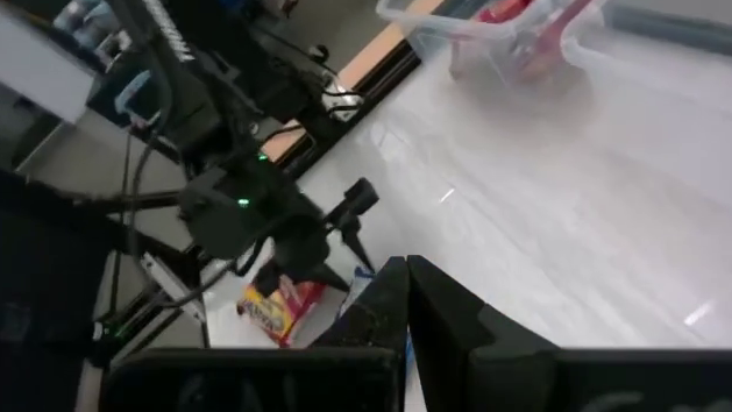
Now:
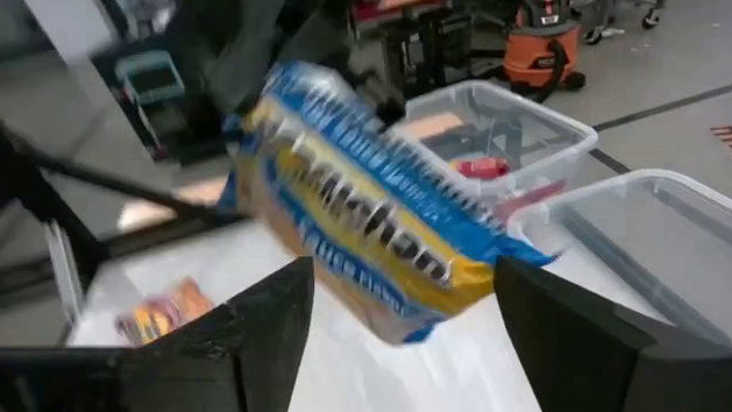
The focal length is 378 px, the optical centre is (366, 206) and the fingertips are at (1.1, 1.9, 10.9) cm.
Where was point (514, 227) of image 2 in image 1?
[569, 44]
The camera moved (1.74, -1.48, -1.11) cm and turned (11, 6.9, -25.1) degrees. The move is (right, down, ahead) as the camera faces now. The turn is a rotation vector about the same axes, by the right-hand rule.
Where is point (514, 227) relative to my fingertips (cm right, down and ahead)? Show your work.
Match in image 1: (569, 44)
Lens distortion: small
With the camera's turn undone = (569, 44) rotated by (-11, -6.9, 25.1) degrees = (538, 209)
Disparity in x = 538 - 514 = 24 px
Pixels from centre = 538 - 366 = 172 px
Depth = (focal length * move right - pixels from centre * move ahead) / disparity = (378 * 1.74 - 172 * (-1.11)) / 24 = (657.72 - (-190.92)) / 24 = 848.64 / 24 = 35.4 cm
Right of the camera = (x - centre x) * depth / focal length = (514 - 366) * 35.4 / 378 = 13.9 cm
Down from the camera = (y - centre y) * depth / focal length = (227 - 206) * 35.4 / 378 = 2.0 cm
From the fingertips = (right, down, depth) - fingertips = (13.9, 2.0, 35.4) - (1.1, 1.9, 10.9) = (12.8, 0.1, 24.5) cm
Between the fingers? no
